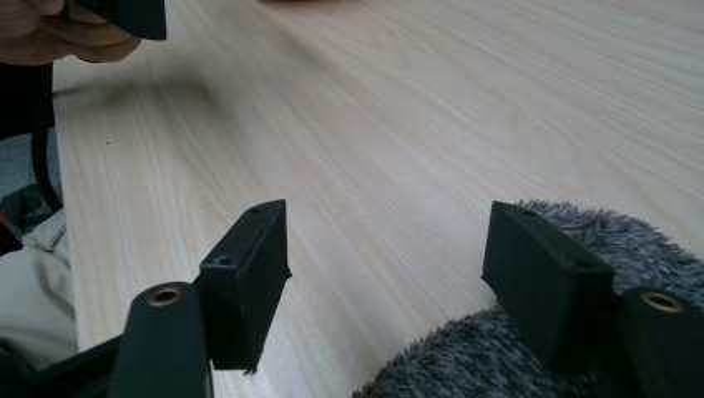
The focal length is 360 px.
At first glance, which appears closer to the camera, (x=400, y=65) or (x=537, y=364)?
(x=537, y=364)

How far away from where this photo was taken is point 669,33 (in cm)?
24.3

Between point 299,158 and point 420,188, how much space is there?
0.073 meters

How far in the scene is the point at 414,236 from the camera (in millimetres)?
169

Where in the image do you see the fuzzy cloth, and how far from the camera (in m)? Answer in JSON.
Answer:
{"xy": [498, 349], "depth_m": 0.095}

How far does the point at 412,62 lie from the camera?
0.259 meters

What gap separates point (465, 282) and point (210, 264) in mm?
115

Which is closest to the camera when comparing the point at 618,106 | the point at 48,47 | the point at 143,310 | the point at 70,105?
the point at 143,310

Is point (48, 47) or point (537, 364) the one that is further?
point (48, 47)

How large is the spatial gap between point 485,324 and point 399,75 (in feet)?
0.647

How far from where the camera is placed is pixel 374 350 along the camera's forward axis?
5.48 inches

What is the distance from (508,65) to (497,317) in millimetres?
204

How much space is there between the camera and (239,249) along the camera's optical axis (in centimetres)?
7.4

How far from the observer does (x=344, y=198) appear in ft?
0.618

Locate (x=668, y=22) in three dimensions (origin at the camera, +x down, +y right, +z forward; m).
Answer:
(-0.124, 0.222, 0.251)

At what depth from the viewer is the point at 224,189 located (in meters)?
0.202

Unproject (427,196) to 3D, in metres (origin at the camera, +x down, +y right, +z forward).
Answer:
(-0.001, 0.038, 0.182)

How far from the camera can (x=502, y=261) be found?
92mm
